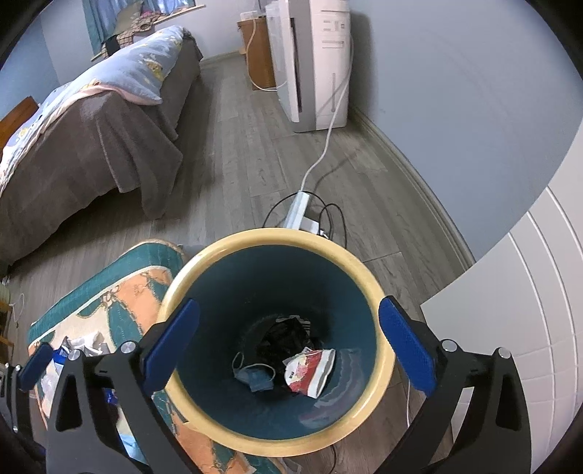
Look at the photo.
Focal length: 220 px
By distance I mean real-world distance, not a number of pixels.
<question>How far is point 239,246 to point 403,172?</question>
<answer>606 mm</answer>
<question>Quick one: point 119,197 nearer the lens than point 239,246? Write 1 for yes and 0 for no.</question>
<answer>0</answer>
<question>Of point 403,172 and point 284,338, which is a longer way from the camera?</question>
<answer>point 403,172</answer>
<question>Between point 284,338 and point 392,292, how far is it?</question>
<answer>273 mm</answer>
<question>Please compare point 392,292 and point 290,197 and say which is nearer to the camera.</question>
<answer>point 392,292</answer>
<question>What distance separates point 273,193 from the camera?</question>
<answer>670 mm</answer>
